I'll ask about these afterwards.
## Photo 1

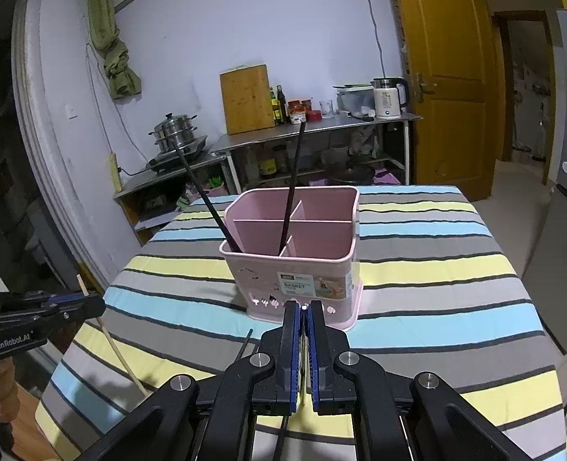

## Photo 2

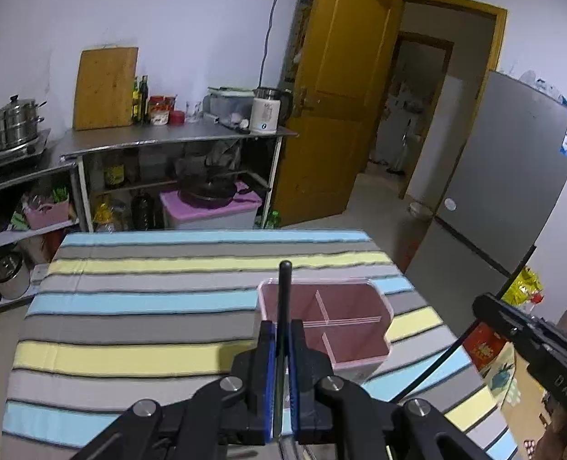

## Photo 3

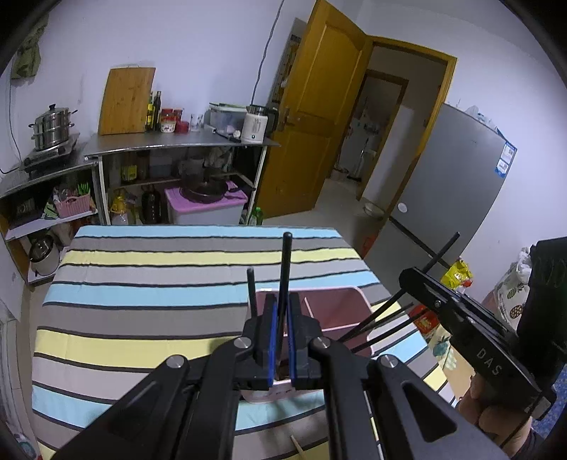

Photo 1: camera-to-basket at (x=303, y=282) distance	0.25 m.
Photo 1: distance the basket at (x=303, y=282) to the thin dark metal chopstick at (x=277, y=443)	0.17 m.
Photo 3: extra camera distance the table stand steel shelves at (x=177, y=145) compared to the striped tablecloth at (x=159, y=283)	0.59 m.
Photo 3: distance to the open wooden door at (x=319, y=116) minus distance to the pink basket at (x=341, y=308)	1.25 m.
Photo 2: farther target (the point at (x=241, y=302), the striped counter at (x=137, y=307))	The point at (x=241, y=302).
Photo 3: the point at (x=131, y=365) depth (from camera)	0.22 m.
